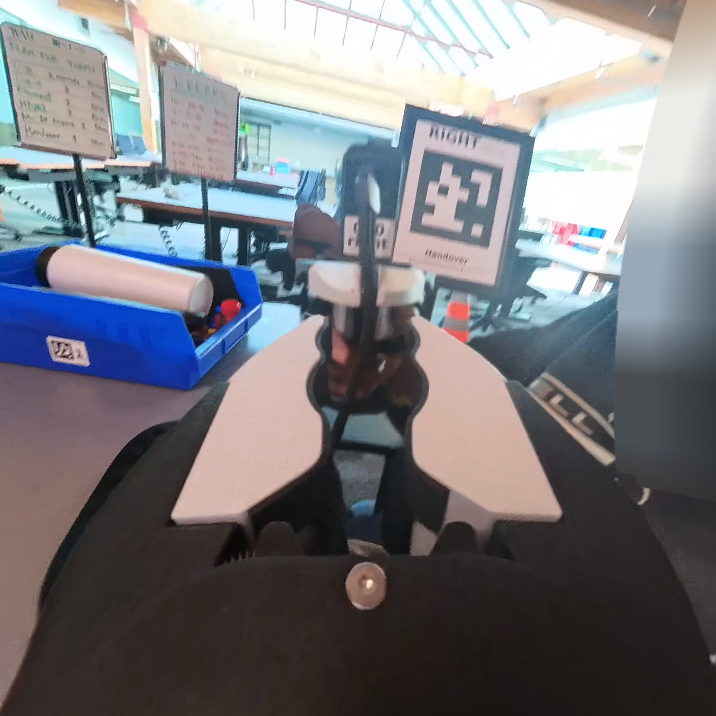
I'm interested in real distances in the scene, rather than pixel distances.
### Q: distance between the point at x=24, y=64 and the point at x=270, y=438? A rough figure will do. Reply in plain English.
Looks like 165 centimeters.

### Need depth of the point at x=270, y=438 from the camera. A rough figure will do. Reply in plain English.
Approximately 8 centimeters.

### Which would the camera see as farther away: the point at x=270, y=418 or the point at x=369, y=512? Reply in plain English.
I think the point at x=369, y=512.

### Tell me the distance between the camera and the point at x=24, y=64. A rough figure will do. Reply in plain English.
The point at x=24, y=64 sits about 105 centimeters away.

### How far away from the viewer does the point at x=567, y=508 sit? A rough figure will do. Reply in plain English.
Approximately 6 centimeters.

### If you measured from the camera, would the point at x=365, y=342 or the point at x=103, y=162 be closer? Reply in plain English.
The point at x=365, y=342 is closer to the camera.

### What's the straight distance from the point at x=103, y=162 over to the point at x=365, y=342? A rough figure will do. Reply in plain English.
That's roughly 462 centimeters.

